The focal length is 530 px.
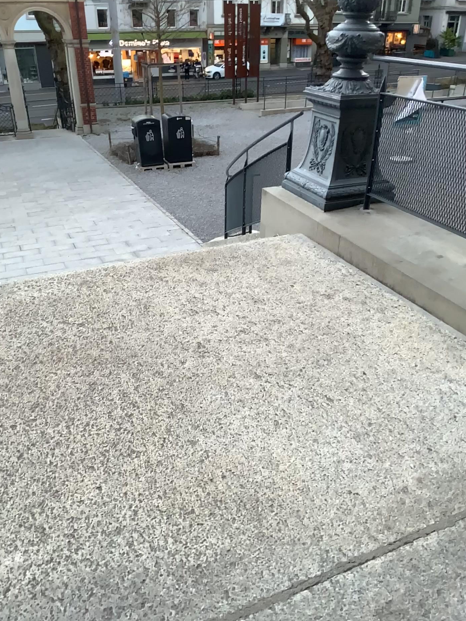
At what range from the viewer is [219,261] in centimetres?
349

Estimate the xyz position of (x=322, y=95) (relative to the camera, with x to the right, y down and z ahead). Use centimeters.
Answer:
(64, -154, 380)

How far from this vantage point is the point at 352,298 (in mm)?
3029

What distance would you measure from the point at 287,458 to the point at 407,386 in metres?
0.70

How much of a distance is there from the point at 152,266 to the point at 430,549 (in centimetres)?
237

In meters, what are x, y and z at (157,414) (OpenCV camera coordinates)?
(-0.31, 0.42, 2.15)

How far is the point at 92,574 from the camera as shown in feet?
5.03

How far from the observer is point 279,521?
1687 mm

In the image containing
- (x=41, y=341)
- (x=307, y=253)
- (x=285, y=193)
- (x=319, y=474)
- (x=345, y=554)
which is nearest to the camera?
(x=345, y=554)

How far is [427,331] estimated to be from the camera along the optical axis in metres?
2.68

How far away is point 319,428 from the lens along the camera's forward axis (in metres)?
2.07

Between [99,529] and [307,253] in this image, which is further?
[307,253]

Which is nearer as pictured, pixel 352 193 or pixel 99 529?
pixel 99 529

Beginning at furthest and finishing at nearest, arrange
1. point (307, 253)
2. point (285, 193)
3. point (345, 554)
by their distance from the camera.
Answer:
1. point (285, 193)
2. point (307, 253)
3. point (345, 554)

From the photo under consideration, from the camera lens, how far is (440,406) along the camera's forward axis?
2165 millimetres

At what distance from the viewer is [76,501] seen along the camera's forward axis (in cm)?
176

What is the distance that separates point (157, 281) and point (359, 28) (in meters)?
2.19

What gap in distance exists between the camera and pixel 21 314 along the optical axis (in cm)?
288

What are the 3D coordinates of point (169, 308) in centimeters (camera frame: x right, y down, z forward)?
(-35, -1, 293)

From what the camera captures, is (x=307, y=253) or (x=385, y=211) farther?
(x=385, y=211)

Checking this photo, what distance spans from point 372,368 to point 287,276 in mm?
1041

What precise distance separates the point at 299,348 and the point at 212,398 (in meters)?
0.57

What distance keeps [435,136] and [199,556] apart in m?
2.69
